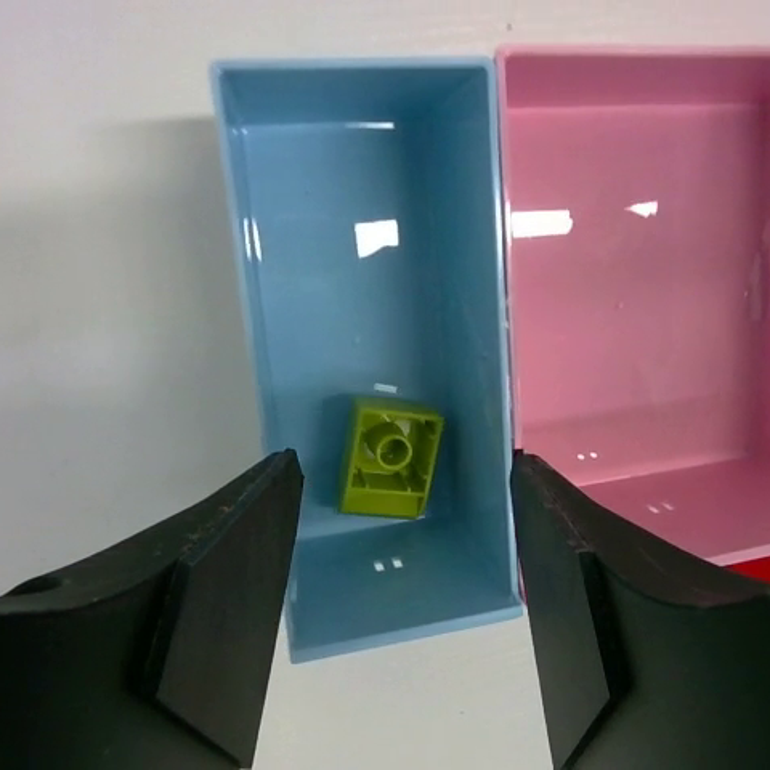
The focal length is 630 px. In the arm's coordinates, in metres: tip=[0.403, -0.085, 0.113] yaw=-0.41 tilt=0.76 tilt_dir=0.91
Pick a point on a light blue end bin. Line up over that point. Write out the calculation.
Light blue end bin: pixel (363, 164)
Going straight down, the gripper lands at: (360, 403)
Offset right in the image ≈ 0.005 m
Offset up in the image ≈ 0.087 m
Image right, in the arm's axes = (cos(yaw), sin(yaw)) = (cos(-0.41), sin(-0.41)) = (0.917, -0.399)
Image up, in the arm's axes = (-sin(yaw), cos(yaw)) = (0.399, 0.917)
Move = offset right × image right + offset up × image up = 0.005 × (0.917, -0.399) + 0.087 × (0.399, 0.917) = (0.039, 0.078) m
Goal = tip + move = (0.403, -0.085) + (0.039, 0.078) = (0.442, -0.007) m
Distance to move = √(0.039² + 0.078²) = 0.087 m
Lined up before moving (within 0.02 m)? 0.087 ≥ 0.02, so no
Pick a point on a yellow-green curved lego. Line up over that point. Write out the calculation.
Yellow-green curved lego: pixel (395, 433)
Going straight down, the gripper lands at: (360, 403)
Offset right in the image ≈ 0.012 m
Offset up in the image ≈ -0.011 m
Image right, in the arm's axes = (cos(yaw), sin(yaw)) = (cos(-0.41), sin(-0.41)) = (0.917, -0.399)
Image up, in the arm's axes = (-sin(yaw), cos(yaw)) = (0.399, 0.917)
Move = offset right × image right + offset up × image up = 0.012 × (0.917, -0.399) + (-0.011) × (0.399, 0.917) = (0.007, -0.015) m
Goal = tip + move = (0.403, -0.085) + (0.007, -0.015) = (0.410, -0.100) m
Distance to move = √(0.007² + (-0.015)²) = 0.017 m
Lined up before moving (within 0.02 m)? 0.017 < 0.02, so yes
